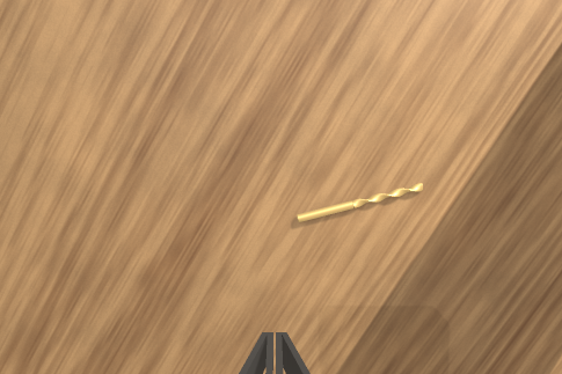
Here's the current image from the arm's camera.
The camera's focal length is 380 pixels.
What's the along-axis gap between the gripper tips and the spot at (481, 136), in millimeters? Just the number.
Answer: 109
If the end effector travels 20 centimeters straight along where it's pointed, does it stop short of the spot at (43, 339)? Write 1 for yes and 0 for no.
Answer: 0
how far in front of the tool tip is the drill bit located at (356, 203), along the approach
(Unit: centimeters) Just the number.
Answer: 10.7
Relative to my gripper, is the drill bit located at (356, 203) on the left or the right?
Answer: right
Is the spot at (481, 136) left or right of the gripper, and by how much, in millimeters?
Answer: right 110
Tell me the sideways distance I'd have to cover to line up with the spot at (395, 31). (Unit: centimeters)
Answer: right 6.2
